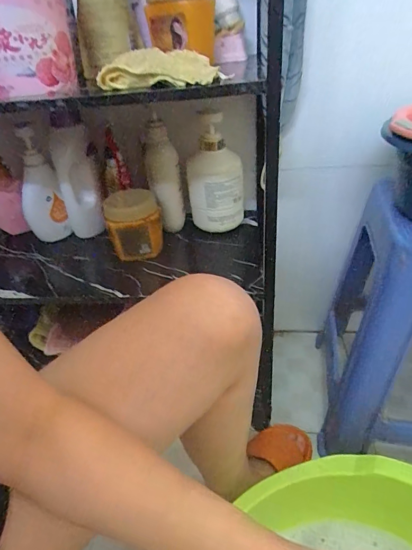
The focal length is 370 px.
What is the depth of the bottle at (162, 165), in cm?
69.1
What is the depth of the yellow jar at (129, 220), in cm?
65.5
